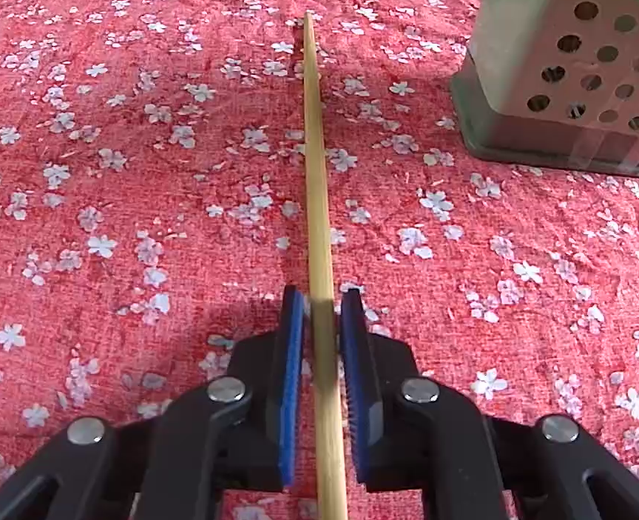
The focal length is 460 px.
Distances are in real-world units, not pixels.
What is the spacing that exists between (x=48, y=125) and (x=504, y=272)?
18.9 cm

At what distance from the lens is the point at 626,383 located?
127 millimetres

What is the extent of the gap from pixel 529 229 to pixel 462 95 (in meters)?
0.069

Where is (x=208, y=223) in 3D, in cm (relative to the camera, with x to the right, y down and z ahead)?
(-3.6, -1.2, 14.7)

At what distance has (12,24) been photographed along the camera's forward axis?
0.658 feet

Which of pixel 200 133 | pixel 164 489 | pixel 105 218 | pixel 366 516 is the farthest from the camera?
pixel 200 133

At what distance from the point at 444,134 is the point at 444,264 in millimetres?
64

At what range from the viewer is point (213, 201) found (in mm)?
152

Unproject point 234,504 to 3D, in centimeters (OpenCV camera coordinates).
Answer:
(-2.1, 6.4, 10.4)

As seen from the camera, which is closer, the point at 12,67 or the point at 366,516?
the point at 366,516

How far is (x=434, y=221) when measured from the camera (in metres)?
0.156

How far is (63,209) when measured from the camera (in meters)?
0.143

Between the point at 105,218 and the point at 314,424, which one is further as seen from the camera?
the point at 105,218

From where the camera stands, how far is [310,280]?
13.6 cm

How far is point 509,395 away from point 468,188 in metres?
0.080

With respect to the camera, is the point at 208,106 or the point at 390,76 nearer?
the point at 208,106

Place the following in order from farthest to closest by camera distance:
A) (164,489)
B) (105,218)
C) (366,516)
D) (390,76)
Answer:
(390,76) → (105,218) → (366,516) → (164,489)

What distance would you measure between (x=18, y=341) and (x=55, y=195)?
0.187ft

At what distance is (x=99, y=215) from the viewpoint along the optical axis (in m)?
0.144

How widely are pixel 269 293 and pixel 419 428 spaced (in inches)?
2.86

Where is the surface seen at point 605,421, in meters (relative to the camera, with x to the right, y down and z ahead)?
(0.091, 0.056, 0.120)

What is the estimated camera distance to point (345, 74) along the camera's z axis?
0.640 feet

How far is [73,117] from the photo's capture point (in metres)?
0.166
